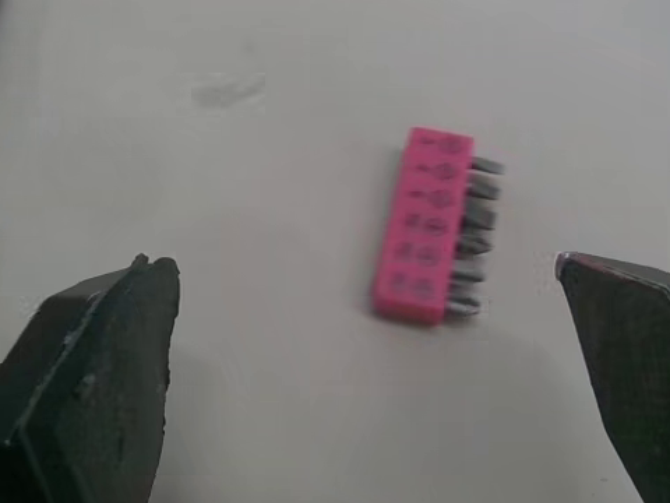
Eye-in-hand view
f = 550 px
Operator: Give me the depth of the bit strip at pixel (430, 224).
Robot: It's about 12.5 cm away.
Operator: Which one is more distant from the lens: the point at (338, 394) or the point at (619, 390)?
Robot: The point at (338, 394), by depth.
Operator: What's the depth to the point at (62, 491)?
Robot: 5.4 cm or so.
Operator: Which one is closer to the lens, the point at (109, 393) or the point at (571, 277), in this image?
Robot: Should be the point at (109, 393).
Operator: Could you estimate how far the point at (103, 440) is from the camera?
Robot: 6.1 cm or so.
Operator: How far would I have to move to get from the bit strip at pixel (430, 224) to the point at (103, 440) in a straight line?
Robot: Best guess: 8.5 cm.
